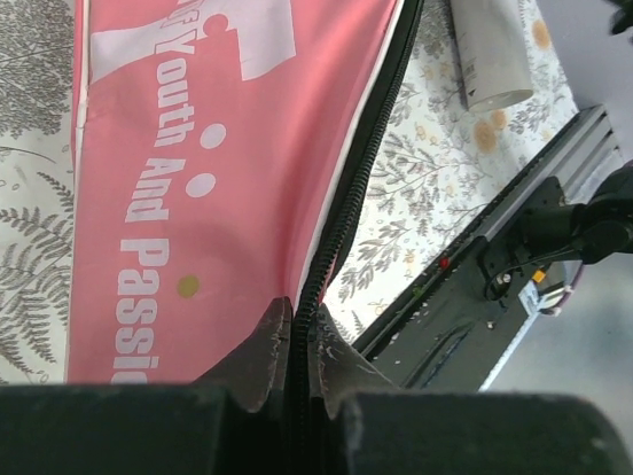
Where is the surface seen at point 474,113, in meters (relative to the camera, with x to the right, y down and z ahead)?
(0.179, -0.142, 0.517)

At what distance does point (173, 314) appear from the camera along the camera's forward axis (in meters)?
0.176

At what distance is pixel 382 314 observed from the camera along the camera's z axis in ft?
1.338

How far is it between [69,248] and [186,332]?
143 mm

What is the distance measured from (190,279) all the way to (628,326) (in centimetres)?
73.6

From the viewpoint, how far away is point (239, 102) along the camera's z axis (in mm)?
188

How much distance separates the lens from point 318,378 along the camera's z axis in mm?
82

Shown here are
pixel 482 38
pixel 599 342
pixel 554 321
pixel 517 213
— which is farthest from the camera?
pixel 599 342

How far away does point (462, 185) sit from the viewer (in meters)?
0.492

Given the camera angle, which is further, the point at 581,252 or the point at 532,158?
the point at 532,158

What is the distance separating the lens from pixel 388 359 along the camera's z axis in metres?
0.403

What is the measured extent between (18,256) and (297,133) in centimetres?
19.2

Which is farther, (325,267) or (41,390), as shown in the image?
(325,267)

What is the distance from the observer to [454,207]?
0.480m

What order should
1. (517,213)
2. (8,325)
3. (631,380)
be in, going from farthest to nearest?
1. (631,380)
2. (517,213)
3. (8,325)

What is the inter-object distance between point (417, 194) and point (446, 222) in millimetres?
48

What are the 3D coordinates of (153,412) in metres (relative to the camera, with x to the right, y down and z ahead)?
(-0.012, 0.013, 0.032)

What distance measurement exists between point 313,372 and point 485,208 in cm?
47.2

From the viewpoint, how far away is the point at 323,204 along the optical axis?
5.66 inches

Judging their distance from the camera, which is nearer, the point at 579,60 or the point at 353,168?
the point at 353,168

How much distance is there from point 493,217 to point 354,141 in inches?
16.08

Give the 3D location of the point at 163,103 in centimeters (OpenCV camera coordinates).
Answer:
(-7.1, -6.1, 20.5)

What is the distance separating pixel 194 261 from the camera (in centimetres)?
17.9
